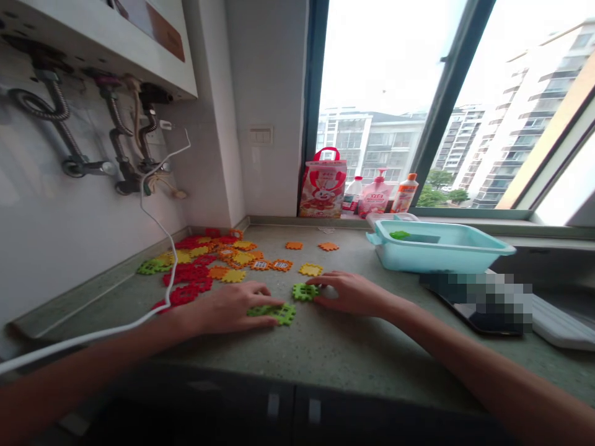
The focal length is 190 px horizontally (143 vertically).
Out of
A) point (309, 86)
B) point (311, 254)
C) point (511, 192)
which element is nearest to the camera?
point (311, 254)

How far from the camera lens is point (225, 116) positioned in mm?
527

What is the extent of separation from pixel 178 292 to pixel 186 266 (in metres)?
0.11

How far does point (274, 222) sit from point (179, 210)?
1.240ft

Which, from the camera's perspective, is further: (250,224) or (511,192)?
(511,192)

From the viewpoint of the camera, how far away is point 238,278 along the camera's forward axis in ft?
1.46

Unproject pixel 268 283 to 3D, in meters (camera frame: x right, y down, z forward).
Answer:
(-0.071, 0.183, 0.438)

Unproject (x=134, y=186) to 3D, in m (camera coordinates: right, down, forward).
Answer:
(-0.376, -0.111, 0.391)

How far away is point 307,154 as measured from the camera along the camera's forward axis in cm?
77.4

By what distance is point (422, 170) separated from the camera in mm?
798

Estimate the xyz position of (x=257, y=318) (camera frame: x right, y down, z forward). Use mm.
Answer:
(-68, 205, 309)

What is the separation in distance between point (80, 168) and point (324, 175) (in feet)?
2.06

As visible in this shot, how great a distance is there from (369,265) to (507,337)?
0.841ft

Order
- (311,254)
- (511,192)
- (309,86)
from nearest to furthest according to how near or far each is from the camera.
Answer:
(311,254) → (309,86) → (511,192)

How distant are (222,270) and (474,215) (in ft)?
3.71

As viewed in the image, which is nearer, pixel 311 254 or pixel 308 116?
pixel 311 254

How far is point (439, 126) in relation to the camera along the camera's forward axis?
71.9 cm

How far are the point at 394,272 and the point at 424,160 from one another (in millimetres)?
589

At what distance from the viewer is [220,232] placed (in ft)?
2.15

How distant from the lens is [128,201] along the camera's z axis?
404 millimetres

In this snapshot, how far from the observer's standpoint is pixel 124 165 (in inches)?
14.52

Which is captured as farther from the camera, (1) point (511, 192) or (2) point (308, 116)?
(1) point (511, 192)

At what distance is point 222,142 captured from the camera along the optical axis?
0.53 meters
